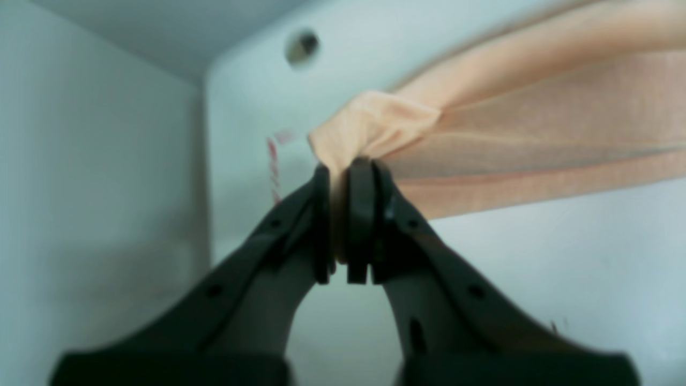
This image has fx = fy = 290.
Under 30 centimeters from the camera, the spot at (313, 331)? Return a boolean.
false

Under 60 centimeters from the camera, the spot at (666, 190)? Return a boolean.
true

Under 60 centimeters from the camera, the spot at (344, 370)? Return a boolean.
true

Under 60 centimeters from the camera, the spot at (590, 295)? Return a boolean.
true

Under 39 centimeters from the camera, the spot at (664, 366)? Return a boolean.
true

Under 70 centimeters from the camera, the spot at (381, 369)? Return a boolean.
true

